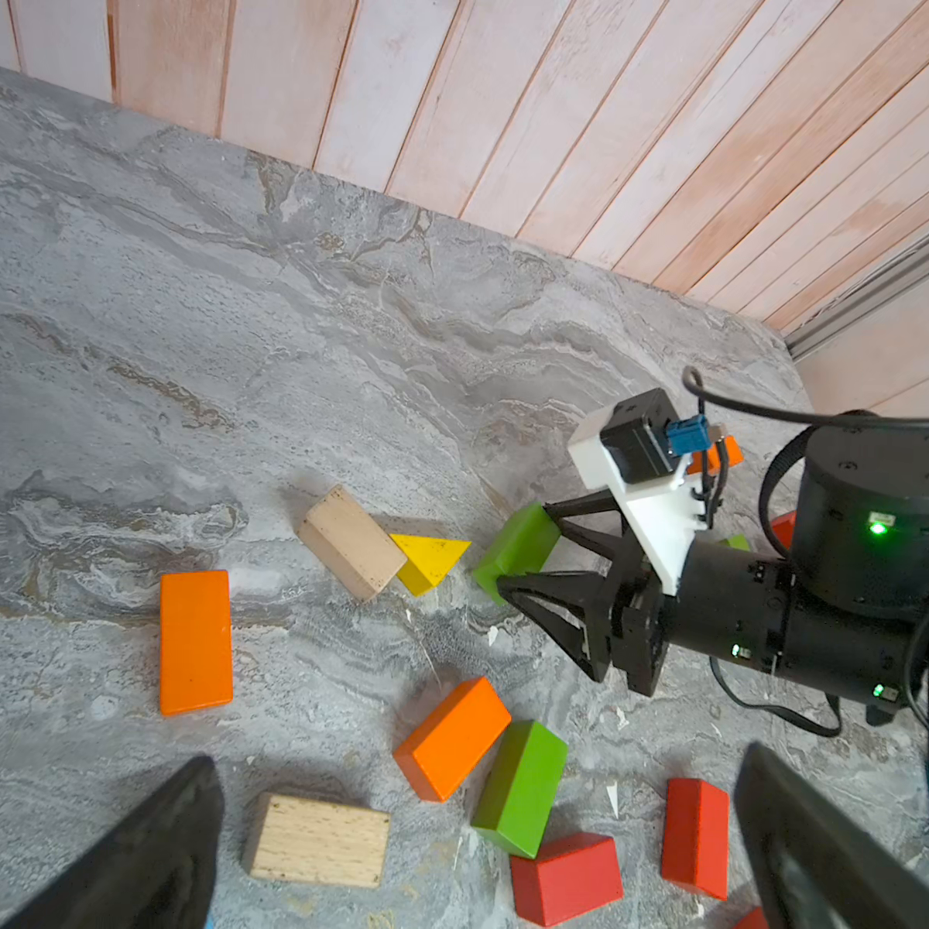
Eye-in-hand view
For the TCP to aim directly at the green brick at (515, 807), the required in-plane correction is 2.0 centimeters right and 19.2 centimeters down.
Centering the tool tip on the orange brick at (453, 740) calls for a sideways translation of 1.3 centimeters left.
In the pointing direction, the distance still to close between the jaws and the orange brick at (453, 740) is 12.7 centimeters.
Counting only the direction the gripper points, the green brick at (515, 807) is ahead of the jaw tips by 11.4 centimeters.
